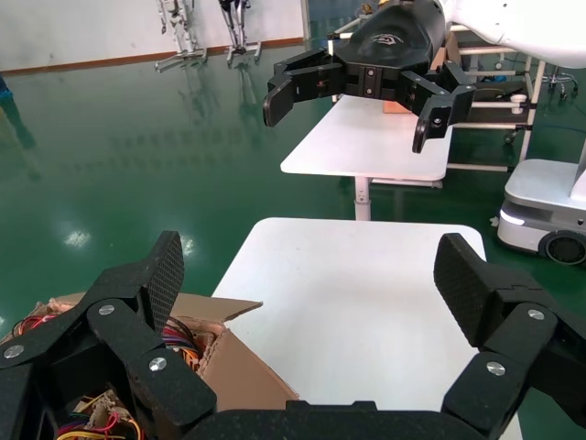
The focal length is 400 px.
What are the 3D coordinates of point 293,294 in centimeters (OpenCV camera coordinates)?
(0.1, 16.0, 85.4)

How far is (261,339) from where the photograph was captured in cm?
75.4

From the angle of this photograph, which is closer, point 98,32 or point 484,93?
point 484,93

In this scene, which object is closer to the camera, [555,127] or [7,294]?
[7,294]

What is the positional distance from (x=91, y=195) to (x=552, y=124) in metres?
3.32

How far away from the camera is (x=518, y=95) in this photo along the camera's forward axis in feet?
6.72

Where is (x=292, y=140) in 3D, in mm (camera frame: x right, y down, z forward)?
(-5, -655, 3311)

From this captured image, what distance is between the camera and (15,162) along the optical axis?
3.33 metres

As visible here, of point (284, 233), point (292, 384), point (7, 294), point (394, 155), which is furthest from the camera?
point (7, 294)

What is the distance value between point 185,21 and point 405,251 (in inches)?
236.12

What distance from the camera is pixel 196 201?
2610mm

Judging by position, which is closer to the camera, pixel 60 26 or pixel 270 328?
pixel 270 328

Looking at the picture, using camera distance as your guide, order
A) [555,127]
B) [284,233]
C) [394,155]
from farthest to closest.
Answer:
[555,127] > [394,155] > [284,233]

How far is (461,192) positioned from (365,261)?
1.59 m

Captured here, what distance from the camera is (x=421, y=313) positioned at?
782 millimetres

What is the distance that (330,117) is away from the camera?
5.988 feet

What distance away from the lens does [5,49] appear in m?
6.10

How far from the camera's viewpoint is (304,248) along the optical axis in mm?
982

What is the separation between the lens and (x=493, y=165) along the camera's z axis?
227.6 centimetres

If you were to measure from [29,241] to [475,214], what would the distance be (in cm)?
257.6

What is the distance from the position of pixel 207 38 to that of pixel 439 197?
501.5cm

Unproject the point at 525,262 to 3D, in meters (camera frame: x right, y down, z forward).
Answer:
(1.023, 0.188, 1.758)

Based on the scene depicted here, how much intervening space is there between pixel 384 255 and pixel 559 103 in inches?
123.85
